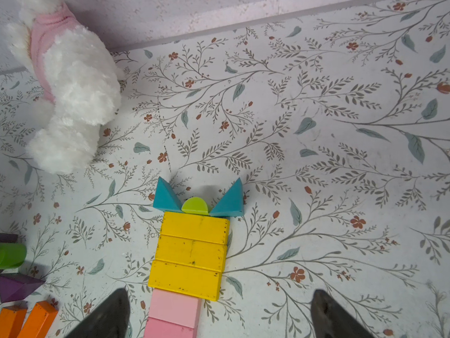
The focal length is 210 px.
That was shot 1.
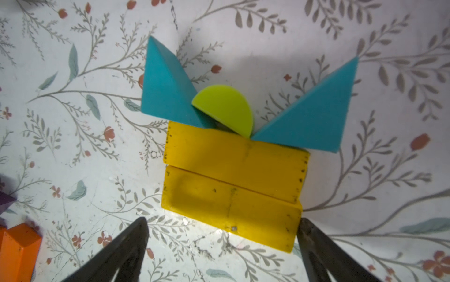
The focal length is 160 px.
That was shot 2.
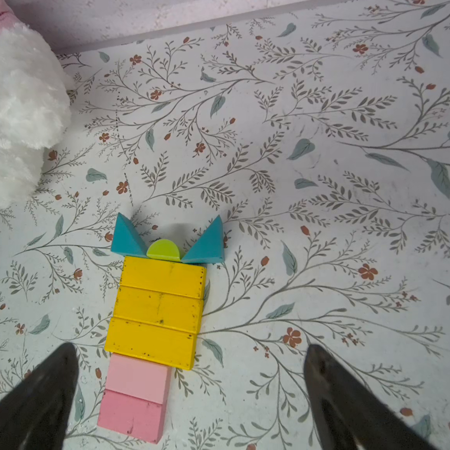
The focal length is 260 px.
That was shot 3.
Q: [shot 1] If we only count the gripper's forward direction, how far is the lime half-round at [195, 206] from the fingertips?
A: 0.159 m
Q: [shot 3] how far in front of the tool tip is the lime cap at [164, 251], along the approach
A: 0.157 m
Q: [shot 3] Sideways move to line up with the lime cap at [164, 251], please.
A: 0.029 m to the left
